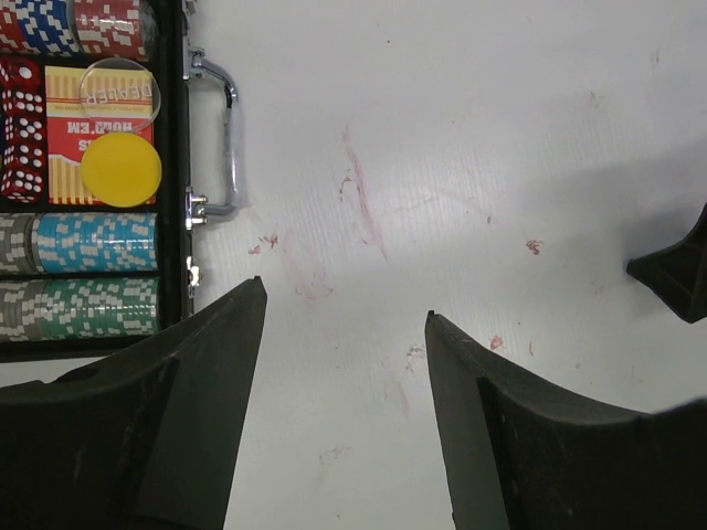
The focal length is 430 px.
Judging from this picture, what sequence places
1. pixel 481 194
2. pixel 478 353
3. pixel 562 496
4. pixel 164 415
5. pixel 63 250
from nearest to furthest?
pixel 562 496, pixel 164 415, pixel 478 353, pixel 63 250, pixel 481 194

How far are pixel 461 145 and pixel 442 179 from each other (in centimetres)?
3.5

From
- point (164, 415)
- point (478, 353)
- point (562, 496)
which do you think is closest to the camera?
point (562, 496)

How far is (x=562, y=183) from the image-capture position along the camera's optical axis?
391mm

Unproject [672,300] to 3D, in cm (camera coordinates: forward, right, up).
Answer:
(35.6, 26.3, -2.6)

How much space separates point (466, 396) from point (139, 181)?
10.57 inches

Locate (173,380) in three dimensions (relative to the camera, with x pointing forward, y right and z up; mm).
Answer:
(84, -35, -21)

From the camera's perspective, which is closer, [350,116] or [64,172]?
[64,172]

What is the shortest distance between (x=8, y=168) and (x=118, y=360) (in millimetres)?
273

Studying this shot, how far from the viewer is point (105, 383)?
0.233ft

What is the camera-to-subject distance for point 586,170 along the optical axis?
0.40 m

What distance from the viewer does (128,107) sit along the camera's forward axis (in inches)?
11.39

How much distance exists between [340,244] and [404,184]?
7.4cm

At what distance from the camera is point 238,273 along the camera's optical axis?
1.091ft

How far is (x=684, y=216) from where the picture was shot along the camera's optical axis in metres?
0.42

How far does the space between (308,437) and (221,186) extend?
20.8cm

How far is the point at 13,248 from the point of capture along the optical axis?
26.0 cm

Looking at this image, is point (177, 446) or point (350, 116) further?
point (350, 116)

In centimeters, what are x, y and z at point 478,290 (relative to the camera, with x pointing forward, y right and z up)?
(37.3, 10.6, -1.8)

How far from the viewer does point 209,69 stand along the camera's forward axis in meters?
0.30

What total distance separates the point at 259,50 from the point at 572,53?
0.929 ft

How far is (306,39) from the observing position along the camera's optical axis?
344 mm

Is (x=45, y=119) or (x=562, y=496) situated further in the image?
(x=45, y=119)
